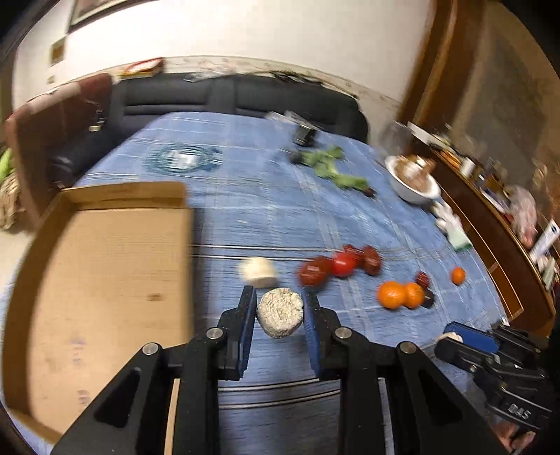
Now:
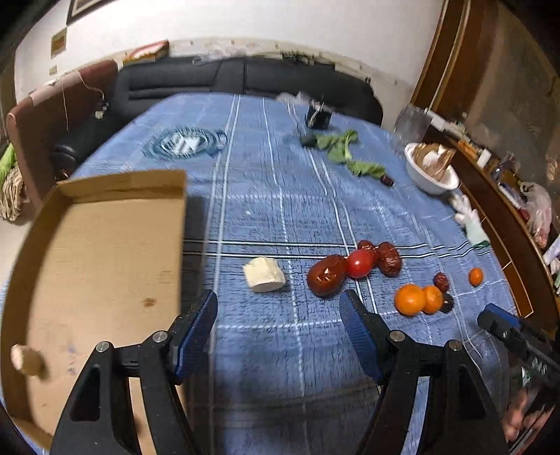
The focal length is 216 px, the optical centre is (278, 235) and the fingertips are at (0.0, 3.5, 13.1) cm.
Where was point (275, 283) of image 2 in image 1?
[267, 280]
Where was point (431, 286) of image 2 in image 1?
[412, 283]
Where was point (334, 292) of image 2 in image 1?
[319, 288]
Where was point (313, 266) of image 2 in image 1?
[301, 267]
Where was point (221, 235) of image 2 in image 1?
[218, 240]
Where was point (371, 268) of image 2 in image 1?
[354, 268]
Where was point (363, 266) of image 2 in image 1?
[347, 267]
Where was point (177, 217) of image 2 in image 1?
[179, 225]
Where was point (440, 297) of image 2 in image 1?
[421, 293]
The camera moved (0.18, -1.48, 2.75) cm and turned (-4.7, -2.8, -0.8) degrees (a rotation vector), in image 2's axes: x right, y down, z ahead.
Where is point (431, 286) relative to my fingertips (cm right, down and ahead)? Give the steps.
Match in image 1: (412, 283)
Lens distortion: too large to triangulate
Estimated depth: about 20.0 cm
Right of the camera: about 17.7 cm
Down from the camera: about 5.9 cm
From the fingertips = (right, down, depth) - fingertips = (17.7, 5.9, 20.0) - (0.0, 3.5, 13.1) = (17.7, 2.4, 6.9) cm
Would closing now pinch that exact spot? no
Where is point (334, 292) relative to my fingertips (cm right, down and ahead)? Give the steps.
Match in image 1: (319, 288)
Lens distortion: small
Without the rotation = (319, 288) rotated by (4.7, 2.8, 0.8) degrees = (329, 271)
Disparity in y = 271 - 292 = -21 px
Pixels from centre = 271 - 235 = 36 px
Depth = (focal length * move down - pixels from centre * move ahead) / disparity = (216 * (-1.48) - 36 * 2.75) / (-21) = (-319.68 - 99) / (-21) = -418.68 / (-21) = 19.9 cm
Right of the camera: about 5.4 cm
Down from the camera: about 5.5 cm
From the fingertips = (right, down, depth) - fingertips = (5.4, 5.5, 19.9) - (0.0, 3.5, 13.1) = (5.4, 2.0, 6.8) cm
Would closing now pinch that exact spot? no
